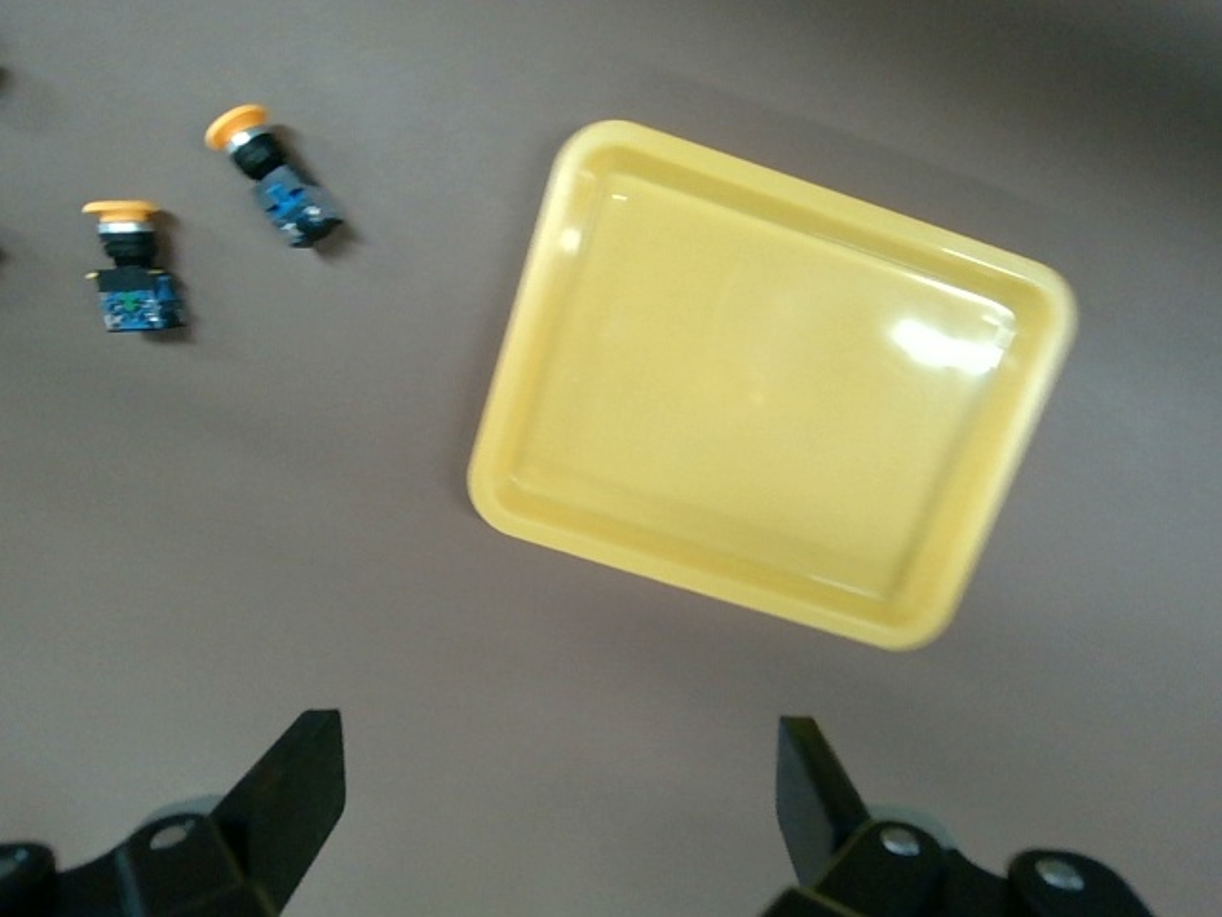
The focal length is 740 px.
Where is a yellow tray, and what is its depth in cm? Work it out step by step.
Position in the image: (770, 386)
Endpoints: (514, 310), (1010, 475)
Apparent size = √((1010 − 514)² + (475 − 310)²) = 523 px
Physical size ≈ 34.3 cm
Depth = focal length × physical size / apparent size = 740 × 34.3 / 523 = 48.5 cm
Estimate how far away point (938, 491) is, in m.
0.509
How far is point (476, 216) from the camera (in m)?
0.473
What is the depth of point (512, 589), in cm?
51.9
